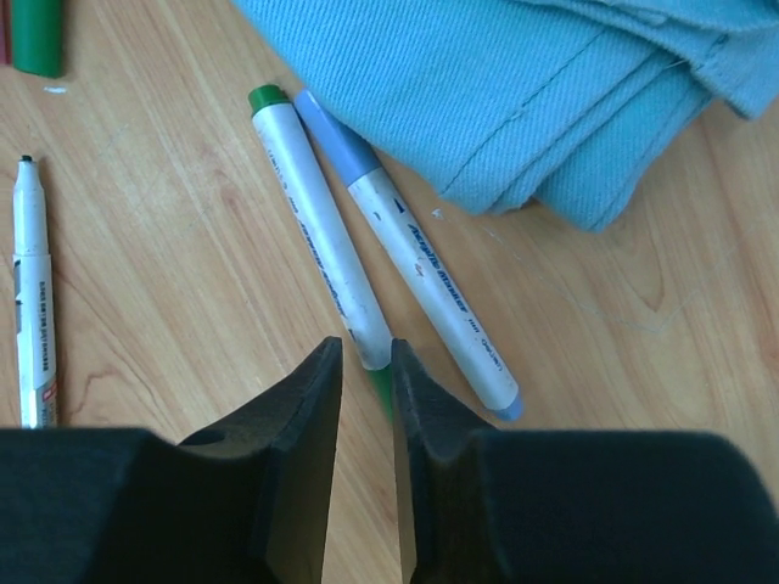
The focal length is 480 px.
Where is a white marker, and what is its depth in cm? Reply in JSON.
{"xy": [274, 118], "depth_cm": 13.6}
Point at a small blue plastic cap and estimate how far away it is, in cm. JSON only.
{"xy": [353, 157], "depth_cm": 13.8}
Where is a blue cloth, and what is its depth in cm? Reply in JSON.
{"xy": [509, 100], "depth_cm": 11.7}
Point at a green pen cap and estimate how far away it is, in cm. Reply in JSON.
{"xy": [44, 29], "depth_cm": 13.6}
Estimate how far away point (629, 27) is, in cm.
10.8
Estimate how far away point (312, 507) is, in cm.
9.2
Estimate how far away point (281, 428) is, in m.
0.079
